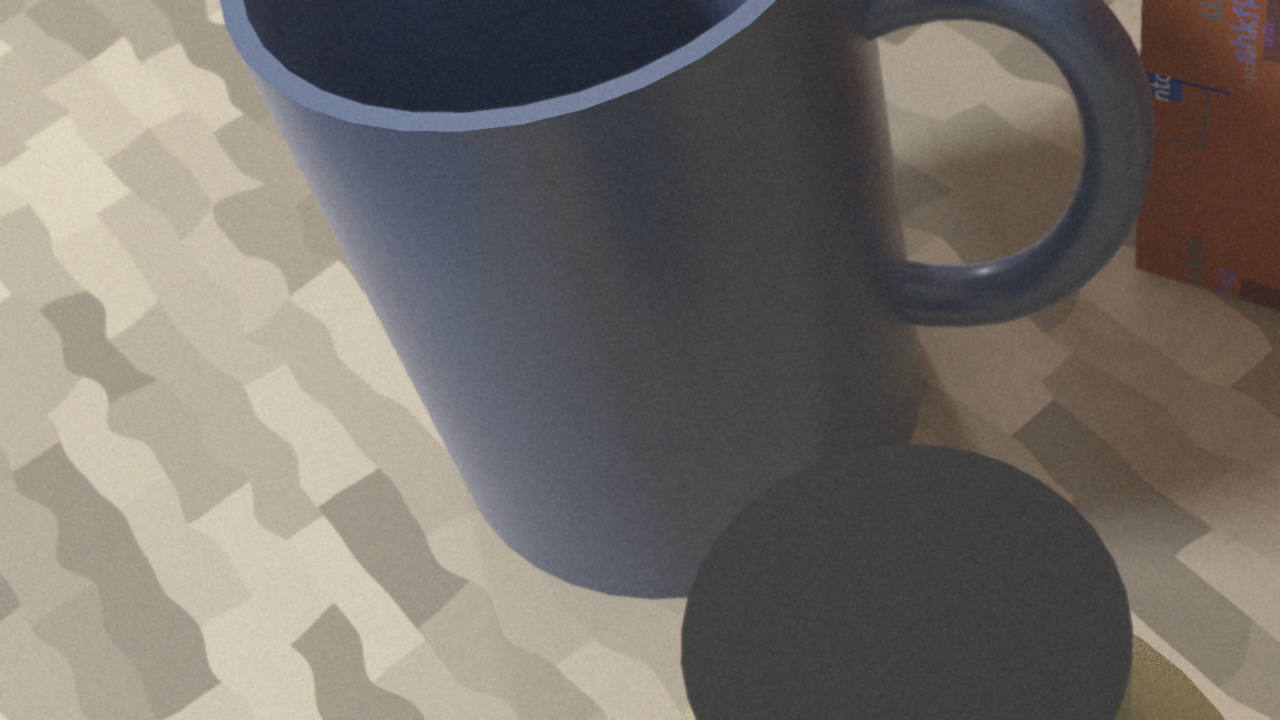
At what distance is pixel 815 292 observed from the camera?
23.2 cm

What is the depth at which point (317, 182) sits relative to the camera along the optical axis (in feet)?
0.719

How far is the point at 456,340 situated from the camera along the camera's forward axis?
22.9 centimetres

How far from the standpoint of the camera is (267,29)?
22.7cm

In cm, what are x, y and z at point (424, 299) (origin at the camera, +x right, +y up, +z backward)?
(-2.9, 0.8, -22.4)

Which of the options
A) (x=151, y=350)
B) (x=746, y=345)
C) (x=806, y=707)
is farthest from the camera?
(x=151, y=350)

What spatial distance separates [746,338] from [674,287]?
0.017 metres

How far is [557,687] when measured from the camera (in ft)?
0.879

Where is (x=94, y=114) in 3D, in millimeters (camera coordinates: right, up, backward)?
(-124, 56, -383)

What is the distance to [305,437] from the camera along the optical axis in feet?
1.021

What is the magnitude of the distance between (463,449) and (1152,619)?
0.107 m

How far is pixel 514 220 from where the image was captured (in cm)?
20.4

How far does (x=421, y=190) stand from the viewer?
0.203m

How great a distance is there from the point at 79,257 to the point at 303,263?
0.172 feet

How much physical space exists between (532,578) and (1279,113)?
0.138m

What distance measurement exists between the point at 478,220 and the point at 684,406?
0.149ft

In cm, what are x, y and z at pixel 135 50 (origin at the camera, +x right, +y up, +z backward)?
(-11.8, 7.2, -39.5)

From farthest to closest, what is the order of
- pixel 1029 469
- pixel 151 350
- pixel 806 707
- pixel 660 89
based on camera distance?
1. pixel 151 350
2. pixel 1029 469
3. pixel 660 89
4. pixel 806 707

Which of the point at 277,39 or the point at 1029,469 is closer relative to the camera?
the point at 277,39

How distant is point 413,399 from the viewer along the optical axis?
0.311 meters

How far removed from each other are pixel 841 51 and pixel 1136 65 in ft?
0.135

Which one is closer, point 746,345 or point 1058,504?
point 1058,504
